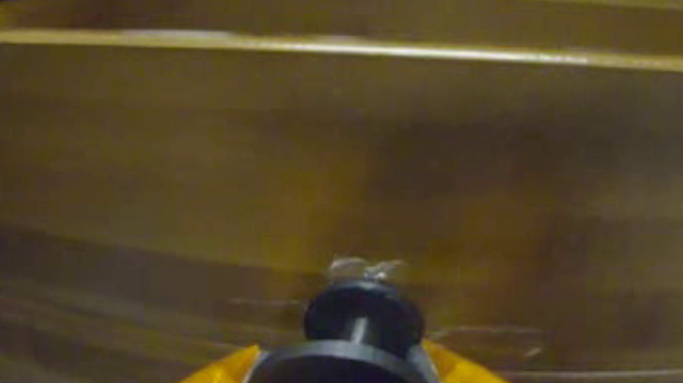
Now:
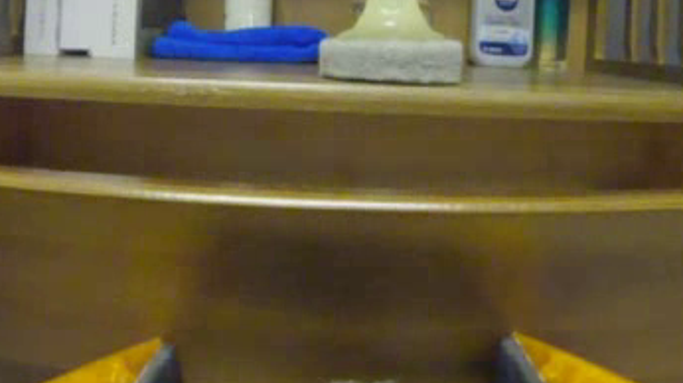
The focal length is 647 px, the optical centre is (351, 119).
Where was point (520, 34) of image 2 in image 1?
out of view
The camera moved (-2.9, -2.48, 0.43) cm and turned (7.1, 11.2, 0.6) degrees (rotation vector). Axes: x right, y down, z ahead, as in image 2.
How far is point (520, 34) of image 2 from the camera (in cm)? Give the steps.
In image 1: out of view, so can't triangulate
Estimated depth ≈ 61.5 cm
